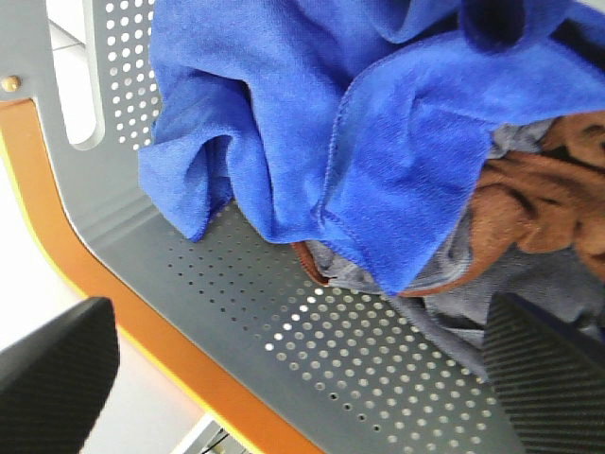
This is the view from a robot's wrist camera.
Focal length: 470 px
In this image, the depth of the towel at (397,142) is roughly 273 millimeters.
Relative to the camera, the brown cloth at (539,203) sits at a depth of 255 millimeters.
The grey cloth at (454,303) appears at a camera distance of 297 millimeters.
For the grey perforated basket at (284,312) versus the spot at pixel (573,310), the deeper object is the grey perforated basket at (284,312).
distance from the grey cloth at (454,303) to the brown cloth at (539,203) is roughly 82 millimeters
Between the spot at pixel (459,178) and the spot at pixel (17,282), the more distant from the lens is the spot at pixel (17,282).
